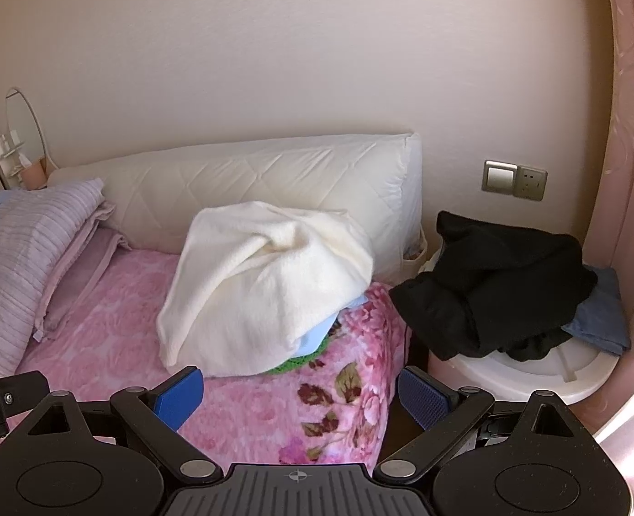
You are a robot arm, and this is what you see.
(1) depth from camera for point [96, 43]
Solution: around 32.0 inches
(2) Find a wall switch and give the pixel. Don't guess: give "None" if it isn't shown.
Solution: [509, 180]
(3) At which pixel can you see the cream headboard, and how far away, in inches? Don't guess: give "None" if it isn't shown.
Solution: [261, 177], 29.8 inches
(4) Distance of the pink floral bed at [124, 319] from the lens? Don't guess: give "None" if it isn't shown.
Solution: around 30.0 inches
